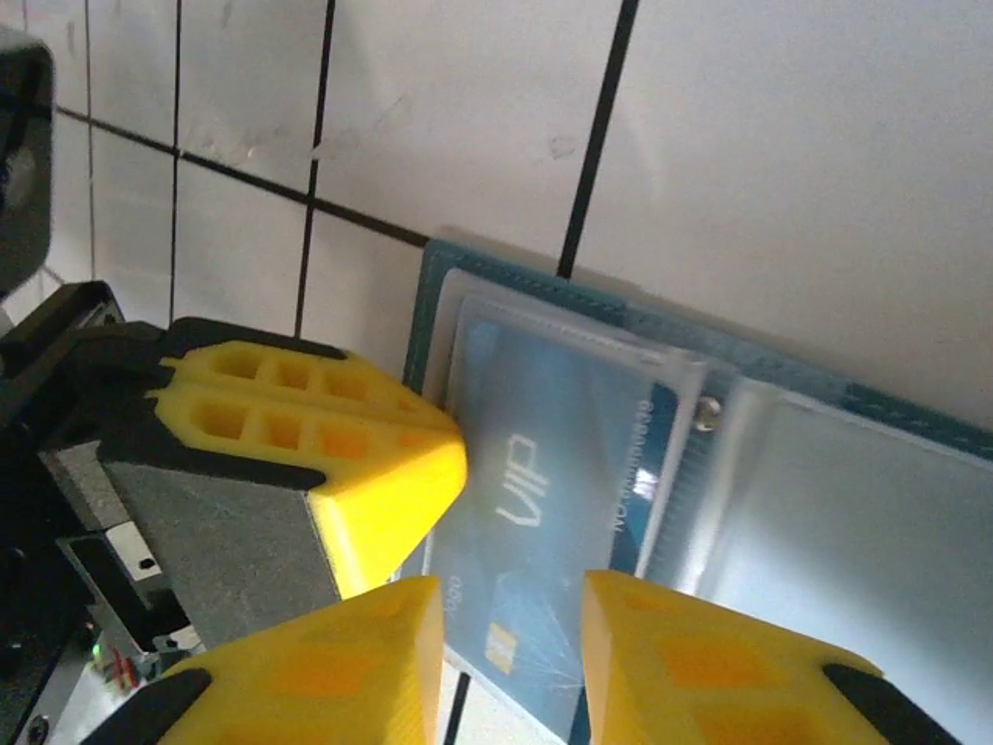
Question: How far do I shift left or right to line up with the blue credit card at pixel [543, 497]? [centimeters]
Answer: right: 0.8

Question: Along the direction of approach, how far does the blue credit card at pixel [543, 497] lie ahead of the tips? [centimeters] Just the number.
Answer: 4.3

